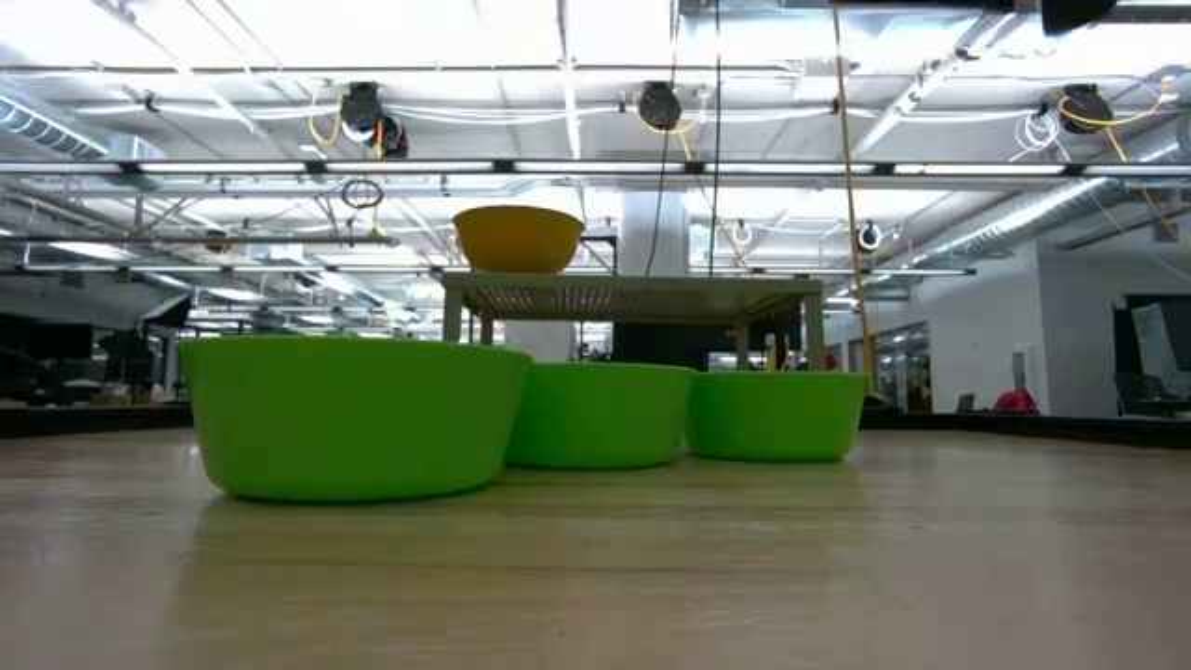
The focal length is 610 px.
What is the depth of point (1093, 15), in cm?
18.7
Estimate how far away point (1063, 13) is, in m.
0.187
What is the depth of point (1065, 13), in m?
0.187
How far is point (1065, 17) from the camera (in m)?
0.188
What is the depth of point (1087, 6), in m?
0.183
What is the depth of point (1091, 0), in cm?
18.2
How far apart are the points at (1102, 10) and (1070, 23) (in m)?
0.008
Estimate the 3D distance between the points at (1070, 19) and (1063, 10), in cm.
0.5
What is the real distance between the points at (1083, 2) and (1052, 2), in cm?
0.8
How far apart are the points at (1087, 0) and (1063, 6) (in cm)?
0.6
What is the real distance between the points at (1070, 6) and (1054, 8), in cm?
0.4
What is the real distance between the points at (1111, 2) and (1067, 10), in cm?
1.1
